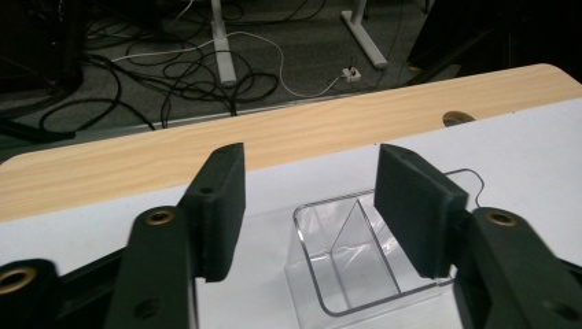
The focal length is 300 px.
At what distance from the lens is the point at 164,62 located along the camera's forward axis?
4.606 ft

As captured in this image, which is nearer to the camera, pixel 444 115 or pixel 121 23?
pixel 444 115

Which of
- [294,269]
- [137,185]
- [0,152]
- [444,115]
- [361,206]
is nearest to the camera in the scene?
[361,206]

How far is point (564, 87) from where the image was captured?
460mm

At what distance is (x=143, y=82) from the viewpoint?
1313 millimetres

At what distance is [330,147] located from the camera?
1.180 feet

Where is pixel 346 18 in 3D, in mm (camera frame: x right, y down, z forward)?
(310, -818, 1657)

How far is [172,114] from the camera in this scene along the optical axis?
122.5cm

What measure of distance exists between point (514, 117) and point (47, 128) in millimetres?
1448

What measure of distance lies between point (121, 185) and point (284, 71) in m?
1.200

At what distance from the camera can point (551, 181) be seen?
325mm

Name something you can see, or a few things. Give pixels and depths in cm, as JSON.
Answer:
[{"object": "organizer", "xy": [350, 267], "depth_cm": 25.7}]

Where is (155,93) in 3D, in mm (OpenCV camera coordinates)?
(-585, -307, 1283)

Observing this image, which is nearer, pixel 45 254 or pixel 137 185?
pixel 45 254

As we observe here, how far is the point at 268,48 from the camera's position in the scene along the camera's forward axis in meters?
1.503

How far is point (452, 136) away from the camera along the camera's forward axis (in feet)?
1.162

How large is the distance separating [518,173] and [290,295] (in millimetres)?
285

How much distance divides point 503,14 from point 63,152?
1391 millimetres
